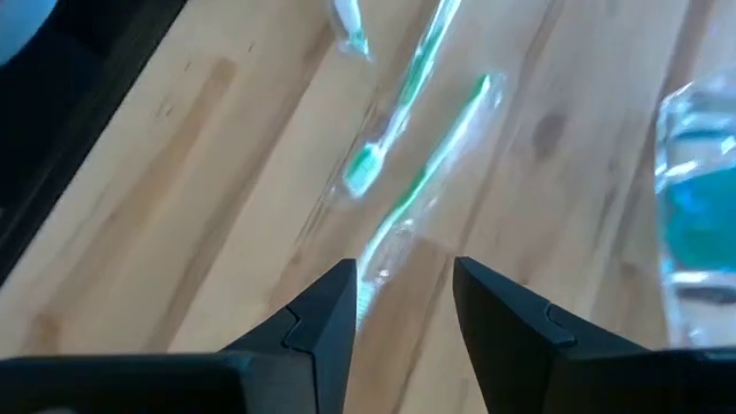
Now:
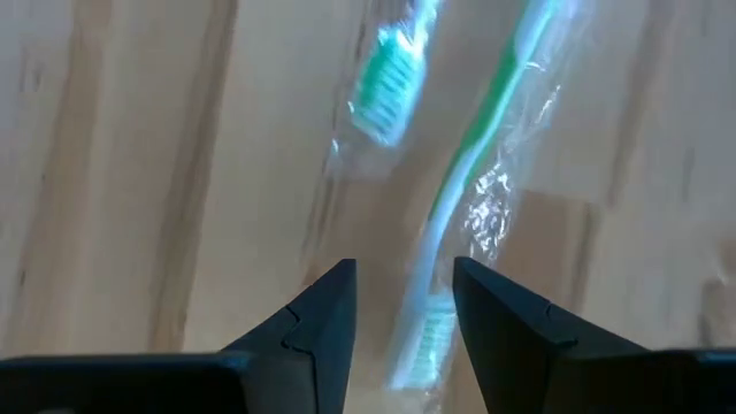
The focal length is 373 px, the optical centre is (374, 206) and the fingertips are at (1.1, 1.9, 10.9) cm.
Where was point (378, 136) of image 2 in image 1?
[353, 190]
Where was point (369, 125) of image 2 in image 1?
[351, 183]
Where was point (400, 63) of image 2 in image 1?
[372, 160]
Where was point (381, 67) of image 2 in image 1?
[362, 159]
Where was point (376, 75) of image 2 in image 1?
[360, 162]
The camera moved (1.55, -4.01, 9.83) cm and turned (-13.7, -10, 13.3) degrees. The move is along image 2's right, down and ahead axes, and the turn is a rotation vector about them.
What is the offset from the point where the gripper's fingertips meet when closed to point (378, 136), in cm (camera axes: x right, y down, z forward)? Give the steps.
Same point in image 1: (353, 190)
Lens distortion: small
Corrected for the turn = (353, 190) rotated by (13.7, 10, -13.3) degrees = (405, 96)
Shift in y = 96 - 136 = -40 px
Pixels from centre = 96 - 206 = -110 px
Depth = (focal length * move down - pixels from centre * move ahead) / shift = (373 * (-4.01) - (-110) * 9.83) / (-40) = (-1495.73 - (-1081.3)) / (-40) = -414.43 / (-40) = 10.4 cm
Right of the camera = (x - centre x) * depth / focal length = (378 - 374) * 10.4 / 373 = 0.1 cm
Down from the camera = (y - centre y) * depth / focal length = (136 - 206) * 10.4 / 373 = -2.0 cm
From the fingertips = (right, down, depth) - fingertips = (0.1, -2.0, 10.4) - (1.1, 1.9, 10.9) = (-1.0, -3.9, -0.5) cm
Is that point where the fingertips would close? no
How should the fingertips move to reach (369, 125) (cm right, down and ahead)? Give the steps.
Same point in image 1: (351, 183)
Lens distortion: small
Corrected for the turn = (351, 183) rotated by (13.7, 10, -13.3) degrees = (401, 89)
Shift in y = 89 - 125 = -36 px
Pixels from centre = 89 - 206 = -117 px
Depth = (focal length * move down - pixels from centre * move ahead) / shift = (373 * (-4.01) - (-117) * 9.83) / (-36) = (-1495.73 - (-1150.11)) / (-36) = -345.62 / (-36) = 9.6 cm
Right of the camera = (x - centre x) * depth / focal length = (369 - 374) * 9.6 / 373 = -0.1 cm
Down from the camera = (y - centre y) * depth / focal length = (125 - 206) * 9.6 / 373 = -2.1 cm
From the fingertips = (right, down, depth) - fingertips = (-0.1, -2.1, 9.6) - (1.1, 1.9, 10.9) = (-1.2, -4.0, -1.3) cm
Is that point where the fingertips would close? no
